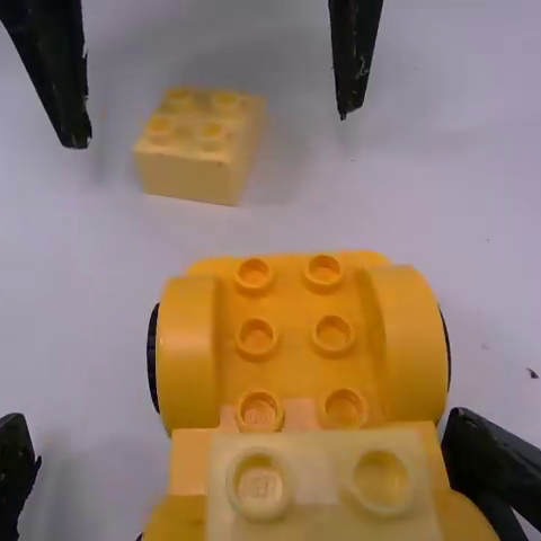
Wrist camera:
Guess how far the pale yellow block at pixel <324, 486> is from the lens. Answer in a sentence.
It's 6.2 centimeters away.
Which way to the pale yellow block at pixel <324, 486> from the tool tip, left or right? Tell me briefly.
My answer: right.
